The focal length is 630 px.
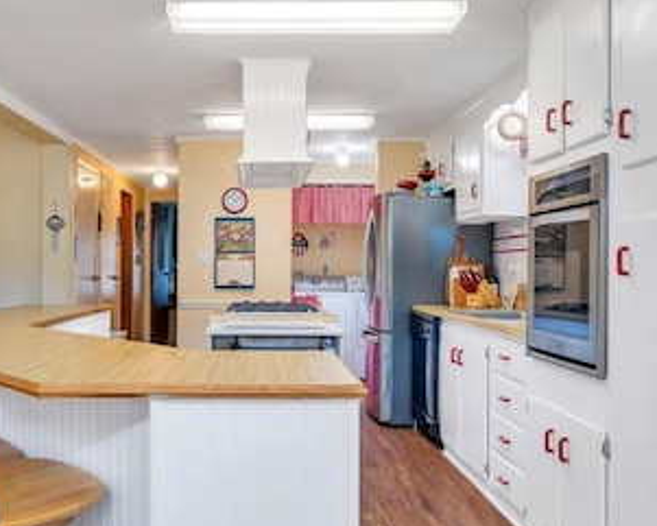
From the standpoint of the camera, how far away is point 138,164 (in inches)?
285

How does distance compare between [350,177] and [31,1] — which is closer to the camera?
[31,1]

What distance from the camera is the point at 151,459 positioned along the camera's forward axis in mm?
1306

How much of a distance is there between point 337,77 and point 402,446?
230 centimetres

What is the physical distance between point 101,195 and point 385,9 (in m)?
4.82

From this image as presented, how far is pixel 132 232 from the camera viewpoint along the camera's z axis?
8.61 m

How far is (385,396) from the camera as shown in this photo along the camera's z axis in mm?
4435

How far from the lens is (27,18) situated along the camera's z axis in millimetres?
2724

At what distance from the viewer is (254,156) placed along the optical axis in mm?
3383

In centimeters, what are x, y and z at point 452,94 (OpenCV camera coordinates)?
(77, -107, 418)

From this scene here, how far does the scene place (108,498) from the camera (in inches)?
57.7

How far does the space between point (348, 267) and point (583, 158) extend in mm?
6180

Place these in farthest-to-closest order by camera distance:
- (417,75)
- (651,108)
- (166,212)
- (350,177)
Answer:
(166,212) > (350,177) > (417,75) > (651,108)

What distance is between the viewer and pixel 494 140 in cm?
376

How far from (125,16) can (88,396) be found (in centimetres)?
203

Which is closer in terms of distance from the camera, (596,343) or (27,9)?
(596,343)

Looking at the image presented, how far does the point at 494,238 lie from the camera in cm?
445

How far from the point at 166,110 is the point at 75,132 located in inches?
47.8

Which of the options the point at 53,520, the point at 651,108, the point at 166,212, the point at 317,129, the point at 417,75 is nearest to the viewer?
the point at 53,520

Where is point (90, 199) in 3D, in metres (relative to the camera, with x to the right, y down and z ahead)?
(-2.40, -0.63, 6.05)

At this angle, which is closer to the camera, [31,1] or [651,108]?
[651,108]

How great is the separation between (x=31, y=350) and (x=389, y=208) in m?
3.00

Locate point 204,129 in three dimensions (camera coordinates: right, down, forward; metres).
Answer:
(-1.05, -1.10, 5.15)
